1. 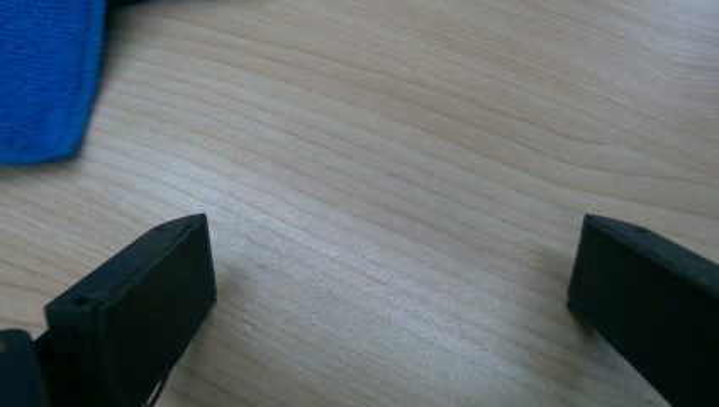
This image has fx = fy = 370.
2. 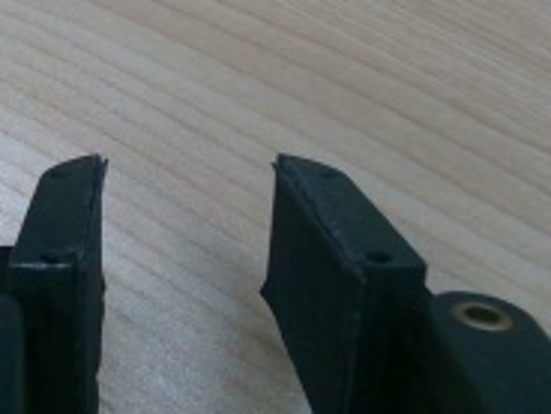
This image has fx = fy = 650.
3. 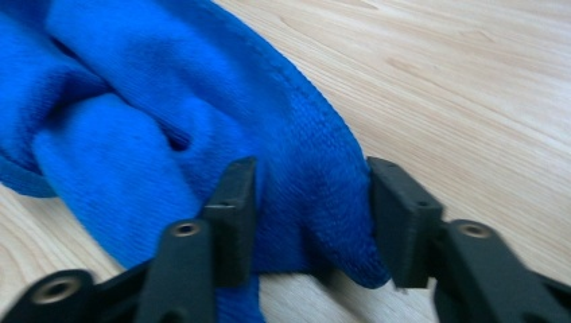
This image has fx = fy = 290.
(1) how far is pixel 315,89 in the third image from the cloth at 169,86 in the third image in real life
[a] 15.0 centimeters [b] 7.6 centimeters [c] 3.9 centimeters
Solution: b
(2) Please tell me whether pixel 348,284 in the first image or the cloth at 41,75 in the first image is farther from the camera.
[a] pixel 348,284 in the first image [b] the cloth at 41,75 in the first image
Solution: b
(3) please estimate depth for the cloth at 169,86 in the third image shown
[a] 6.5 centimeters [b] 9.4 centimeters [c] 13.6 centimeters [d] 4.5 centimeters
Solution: c
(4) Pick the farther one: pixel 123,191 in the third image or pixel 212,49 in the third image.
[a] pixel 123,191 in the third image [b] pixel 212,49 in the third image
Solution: b
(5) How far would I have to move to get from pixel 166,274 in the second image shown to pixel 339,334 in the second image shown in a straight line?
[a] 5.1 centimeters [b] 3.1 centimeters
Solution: a
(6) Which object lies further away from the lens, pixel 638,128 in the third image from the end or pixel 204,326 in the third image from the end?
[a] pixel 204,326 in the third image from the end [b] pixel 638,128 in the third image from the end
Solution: b
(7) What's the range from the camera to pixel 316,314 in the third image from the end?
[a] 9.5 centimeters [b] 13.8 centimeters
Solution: a
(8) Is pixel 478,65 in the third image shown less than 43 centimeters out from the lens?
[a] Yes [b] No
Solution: a
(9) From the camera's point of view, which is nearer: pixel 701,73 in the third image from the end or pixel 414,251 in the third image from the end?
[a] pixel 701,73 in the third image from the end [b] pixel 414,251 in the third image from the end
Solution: b
